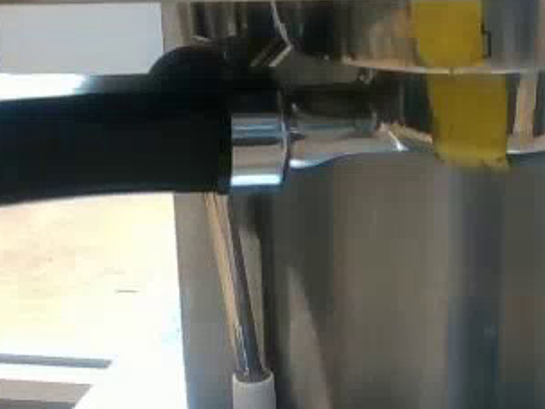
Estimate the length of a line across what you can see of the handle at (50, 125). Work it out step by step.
Actual size ≈ 2.5 cm
Opposite edges: (45, 76), (58, 197)
Size in the image = √((58 − 45)² + (197 − 76)²) = 122 px
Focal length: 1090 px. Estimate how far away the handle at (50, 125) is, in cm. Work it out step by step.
Depth = focal length × actual size ÷ size in the image = 1090 × 2.5 ÷ 122 = 22.3 cm
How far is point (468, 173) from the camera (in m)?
0.30
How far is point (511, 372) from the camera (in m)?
0.32
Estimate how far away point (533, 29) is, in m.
0.19
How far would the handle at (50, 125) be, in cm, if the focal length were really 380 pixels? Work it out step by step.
Depth = focal length × actual size ÷ size in the image = 380 × 2.5 ÷ 122 = 7.8 cm
